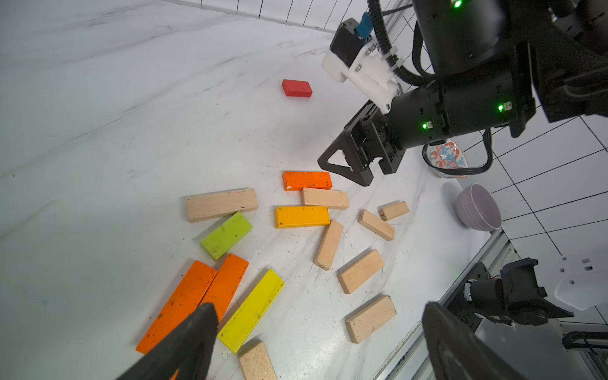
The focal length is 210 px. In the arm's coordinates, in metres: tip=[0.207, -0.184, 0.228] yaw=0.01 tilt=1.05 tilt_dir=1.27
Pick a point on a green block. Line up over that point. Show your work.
Green block: at (226, 235)
Going straight down, the gripper lands at: (236, 314)
Offset right in the image ≈ -0.026 m
Offset up in the image ≈ 0.085 m
Image right, in the arm's axes = (cos(yaw), sin(yaw)) = (cos(0.01), sin(0.01)) = (1.000, 0.010)
Image up, in the arm's axes = (-sin(yaw), cos(yaw)) = (-0.010, 1.000)
Move = offset right × image right + offset up × image up = -0.026 × (1.000, 0.010) + 0.085 × (-0.010, 1.000) = (-0.027, 0.085) m
New position = tip + move = (0.207, -0.184) + (-0.027, 0.085) = (0.180, -0.099) m
Distance to move = √((-0.027)² + 0.085²) = 0.089 m
Lined up already (within 0.02 m)? 0.089 ≥ 0.02, so no
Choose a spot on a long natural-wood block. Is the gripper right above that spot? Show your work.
Long natural-wood block: at (216, 205)
Going straight down, the gripper lands at: (236, 314)
Offset right in the image ≈ -0.046 m
Offset up in the image ≈ 0.122 m
Image right, in the arm's axes = (cos(yaw), sin(yaw)) = (cos(0.01), sin(0.01)) = (1.000, 0.010)
Image up, in the arm's axes = (-sin(yaw), cos(yaw)) = (-0.010, 1.000)
Move = offset right × image right + offset up × image up = -0.046 × (1.000, 0.010) + 0.122 × (-0.010, 1.000) = (-0.047, 0.122) m
New position = tip + move = (0.207, -0.184) + (-0.047, 0.122) = (0.160, -0.062) m
Distance to move = √((-0.047)² + 0.122²) = 0.131 m
Lined up (within 0.02 m)? 0.131 ≥ 0.02, so no
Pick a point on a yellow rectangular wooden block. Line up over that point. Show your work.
Yellow rectangular wooden block: at (309, 215)
Going straight down, the gripper lands at: (236, 314)
Offset right in the image ≈ 0.091 m
Offset up in the image ≈ 0.132 m
Image right, in the arm's axes = (cos(yaw), sin(yaw)) = (cos(0.01), sin(0.01)) = (1.000, 0.010)
Image up, in the arm's axes = (-sin(yaw), cos(yaw)) = (-0.010, 1.000)
Move = offset right × image right + offset up × image up = 0.091 × (1.000, 0.010) + 0.132 × (-0.010, 1.000) = (0.090, 0.133) m
New position = tip + move = (0.207, -0.184) + (0.090, 0.133) = (0.297, -0.051) m
Distance to move = √(0.090² + 0.133²) = 0.161 m
Lined up already (within 0.02 m)? 0.161 ≥ 0.02, so no
